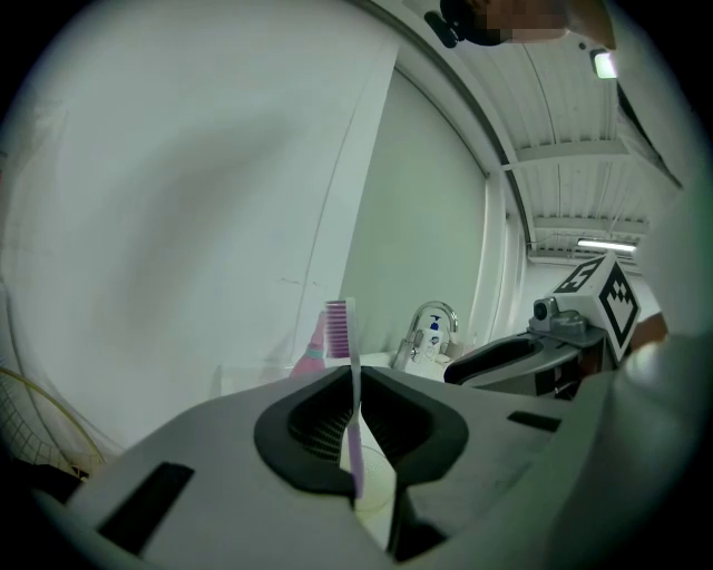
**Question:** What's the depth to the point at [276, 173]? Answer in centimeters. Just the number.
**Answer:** 31.4

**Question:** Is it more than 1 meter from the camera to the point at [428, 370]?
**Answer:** No.

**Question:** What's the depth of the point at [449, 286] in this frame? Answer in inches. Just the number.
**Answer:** 42.3

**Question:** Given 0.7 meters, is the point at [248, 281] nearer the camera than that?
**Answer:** Yes.

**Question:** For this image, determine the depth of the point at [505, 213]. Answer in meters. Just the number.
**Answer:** 1.380

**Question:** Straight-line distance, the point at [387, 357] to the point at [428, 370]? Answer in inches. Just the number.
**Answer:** 7.5

